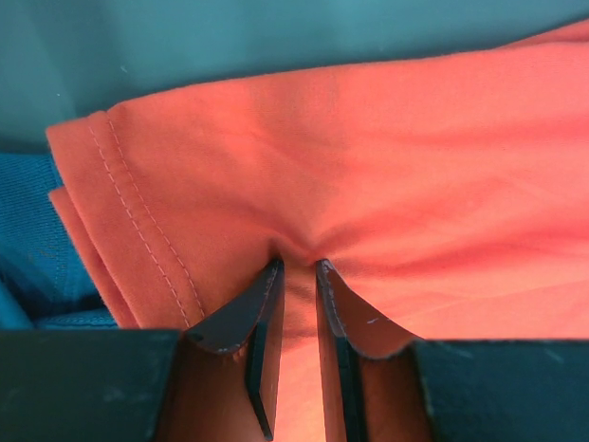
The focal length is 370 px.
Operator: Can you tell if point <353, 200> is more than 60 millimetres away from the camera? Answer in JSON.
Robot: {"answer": true}
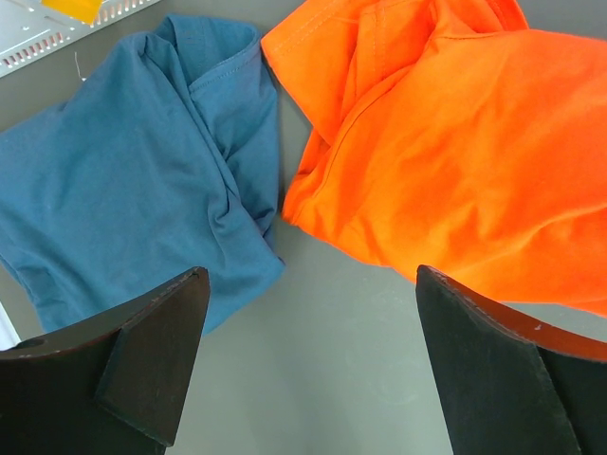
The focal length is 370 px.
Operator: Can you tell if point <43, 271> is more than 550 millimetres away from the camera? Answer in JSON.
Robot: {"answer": false}
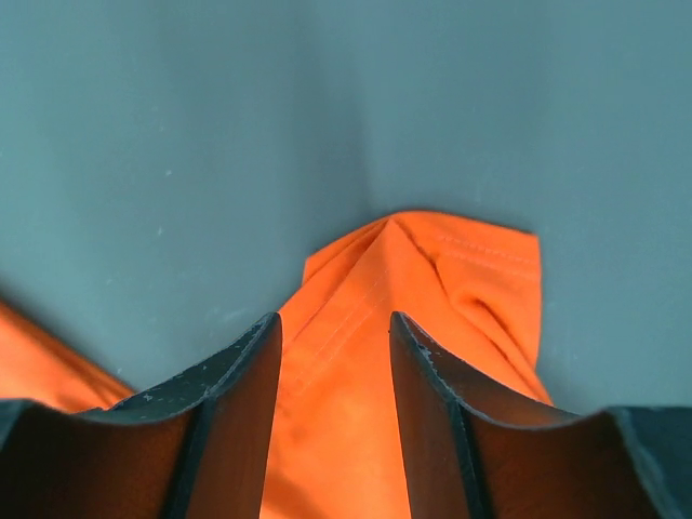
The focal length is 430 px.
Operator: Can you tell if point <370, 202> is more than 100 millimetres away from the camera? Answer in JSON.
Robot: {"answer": true}
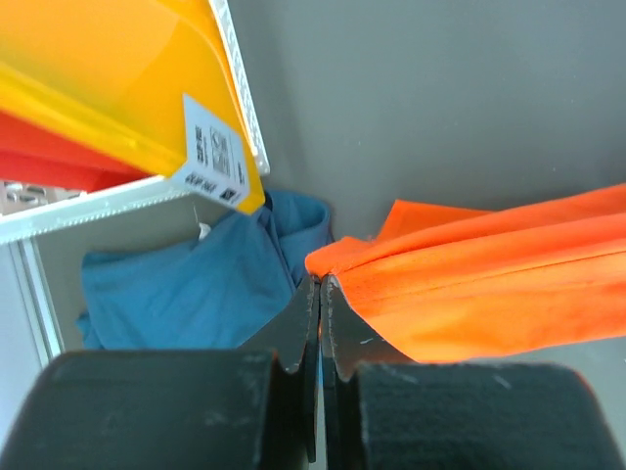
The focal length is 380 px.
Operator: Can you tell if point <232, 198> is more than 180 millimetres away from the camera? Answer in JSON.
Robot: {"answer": true}
